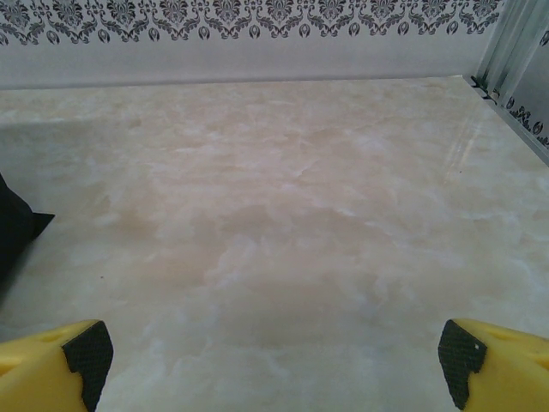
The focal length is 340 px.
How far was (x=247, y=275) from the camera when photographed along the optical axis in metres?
0.213

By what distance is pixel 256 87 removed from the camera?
0.388m

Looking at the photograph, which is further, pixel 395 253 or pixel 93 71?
pixel 93 71

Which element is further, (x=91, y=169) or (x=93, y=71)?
(x=93, y=71)

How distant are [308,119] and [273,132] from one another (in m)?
0.042

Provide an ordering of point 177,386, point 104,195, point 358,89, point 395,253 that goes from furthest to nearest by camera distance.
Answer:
point 358,89 > point 104,195 > point 395,253 > point 177,386

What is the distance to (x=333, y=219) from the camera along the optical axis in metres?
0.245

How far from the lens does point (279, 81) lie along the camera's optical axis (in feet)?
1.425

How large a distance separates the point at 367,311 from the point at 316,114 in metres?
0.217

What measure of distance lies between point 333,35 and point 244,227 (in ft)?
0.962

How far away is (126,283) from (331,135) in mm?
217

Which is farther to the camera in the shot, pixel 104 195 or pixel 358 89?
pixel 358 89

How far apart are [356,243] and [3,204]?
226mm

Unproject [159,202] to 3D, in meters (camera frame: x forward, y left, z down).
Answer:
(0.259, 0.088, -0.006)

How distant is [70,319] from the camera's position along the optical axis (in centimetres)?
19.2

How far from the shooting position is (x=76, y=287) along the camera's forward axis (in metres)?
0.207

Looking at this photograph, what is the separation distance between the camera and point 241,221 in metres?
0.244

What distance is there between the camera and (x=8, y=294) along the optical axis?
0.669 feet

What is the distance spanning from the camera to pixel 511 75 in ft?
1.347

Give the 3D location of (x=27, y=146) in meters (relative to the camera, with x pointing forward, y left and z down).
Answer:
(0.313, 0.232, -0.059)

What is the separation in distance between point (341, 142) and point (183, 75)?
0.784ft

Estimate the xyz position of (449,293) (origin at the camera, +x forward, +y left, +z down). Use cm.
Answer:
(20.1, -10.5, 5.1)

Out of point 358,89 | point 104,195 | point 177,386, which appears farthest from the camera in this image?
point 358,89
